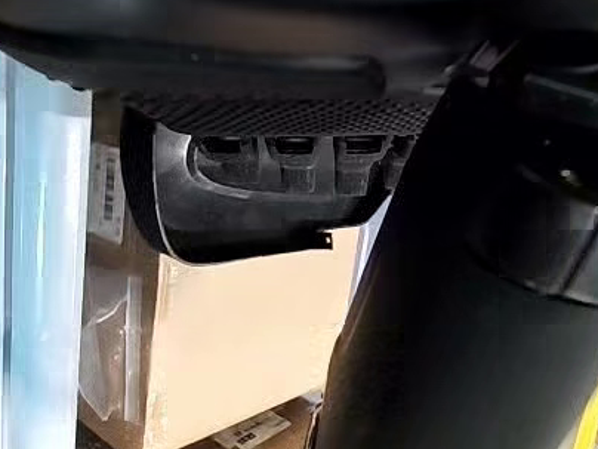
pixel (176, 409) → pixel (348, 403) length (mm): 366
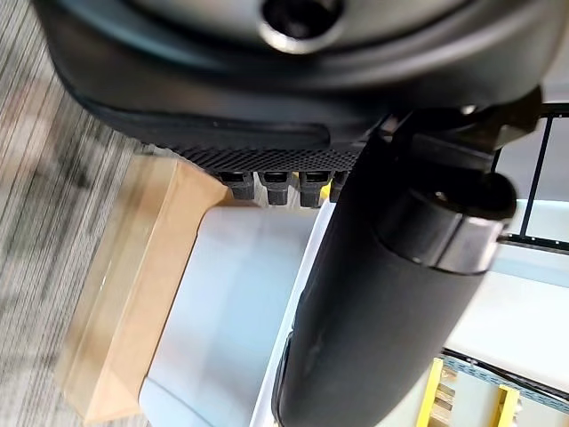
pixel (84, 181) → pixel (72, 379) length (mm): 378
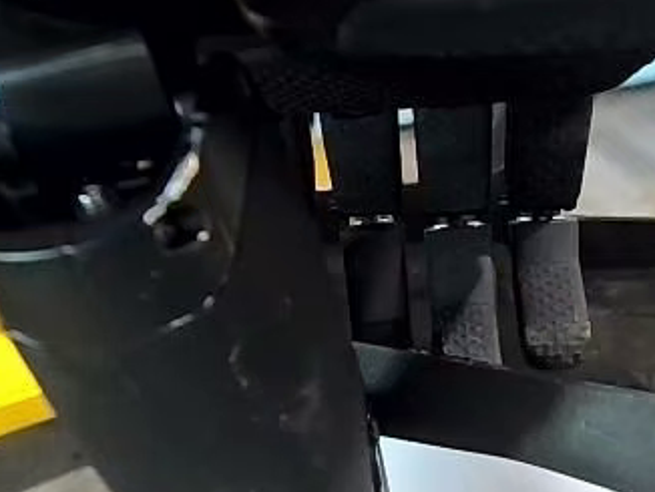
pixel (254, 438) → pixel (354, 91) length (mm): 42
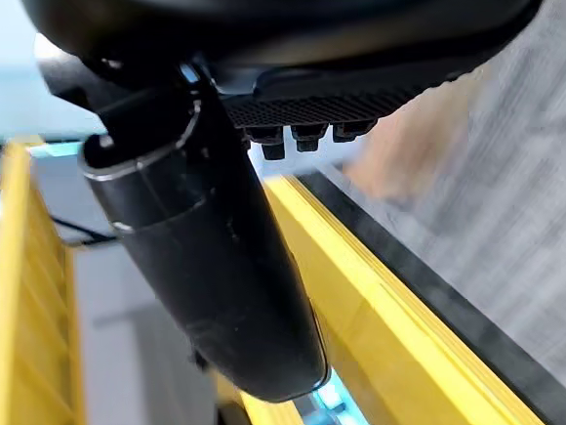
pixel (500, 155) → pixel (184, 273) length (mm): 804
